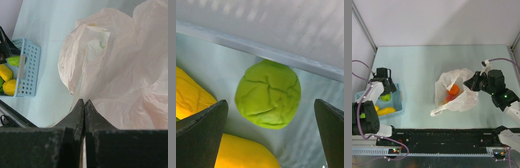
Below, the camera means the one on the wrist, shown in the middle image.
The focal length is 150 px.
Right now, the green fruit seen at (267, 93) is 1.5 centimeters from the gripper tips.
